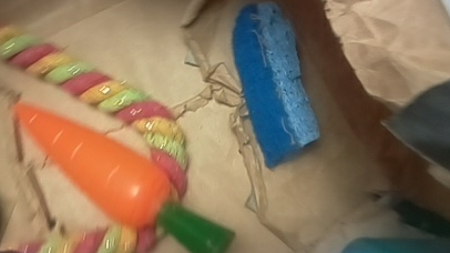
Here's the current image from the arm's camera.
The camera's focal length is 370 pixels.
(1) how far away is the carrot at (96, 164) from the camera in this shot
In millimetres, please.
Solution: 170 mm
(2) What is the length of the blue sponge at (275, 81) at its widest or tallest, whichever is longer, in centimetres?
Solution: 7.3 cm
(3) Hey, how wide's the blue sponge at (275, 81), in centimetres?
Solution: 2.7 cm
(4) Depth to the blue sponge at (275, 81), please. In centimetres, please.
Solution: 16.3 cm
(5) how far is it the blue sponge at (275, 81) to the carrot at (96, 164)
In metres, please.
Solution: 0.089 m
